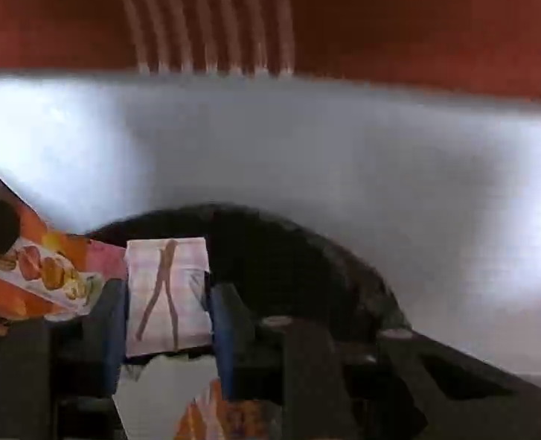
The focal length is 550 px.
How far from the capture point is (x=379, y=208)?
423mm

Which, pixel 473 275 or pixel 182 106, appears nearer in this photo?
pixel 182 106

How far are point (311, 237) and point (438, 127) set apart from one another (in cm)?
10.8

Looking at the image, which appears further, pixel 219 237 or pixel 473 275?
pixel 473 275

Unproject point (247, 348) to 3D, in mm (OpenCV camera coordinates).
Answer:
(-3, 22, 93)

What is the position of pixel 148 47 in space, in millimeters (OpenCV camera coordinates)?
(-62, -89, 272)

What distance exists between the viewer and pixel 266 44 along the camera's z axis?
254mm

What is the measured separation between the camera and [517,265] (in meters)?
0.438

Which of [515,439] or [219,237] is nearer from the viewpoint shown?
[515,439]

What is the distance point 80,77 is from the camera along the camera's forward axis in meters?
0.382

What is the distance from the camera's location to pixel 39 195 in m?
0.559

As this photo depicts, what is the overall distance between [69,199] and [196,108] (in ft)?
0.755

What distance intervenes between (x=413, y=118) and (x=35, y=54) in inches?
9.27

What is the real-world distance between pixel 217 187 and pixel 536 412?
401 millimetres

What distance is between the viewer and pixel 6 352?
78 mm

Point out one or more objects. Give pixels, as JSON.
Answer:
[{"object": "pink-and-white folded paper", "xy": [169, 277]}]

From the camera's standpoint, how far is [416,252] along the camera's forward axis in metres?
0.457

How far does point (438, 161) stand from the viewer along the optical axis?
1.199ft
